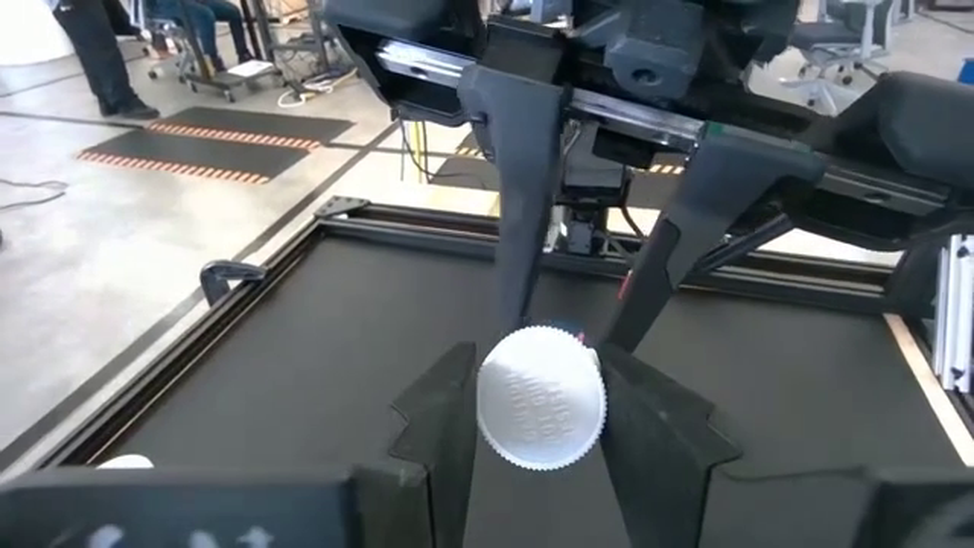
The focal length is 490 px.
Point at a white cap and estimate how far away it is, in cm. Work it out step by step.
Pixel: (539, 378)
Endpoints: (541, 326), (541, 469)
Size in pixels = 469 − 326 = 143 px
Physical size ≈ 2.7 cm
Depth = focal length × physical size / size in pixels = 490 × 2.7 / 143 = 9.3 cm
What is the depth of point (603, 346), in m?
0.103
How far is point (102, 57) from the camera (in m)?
3.161
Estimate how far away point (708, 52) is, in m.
0.128
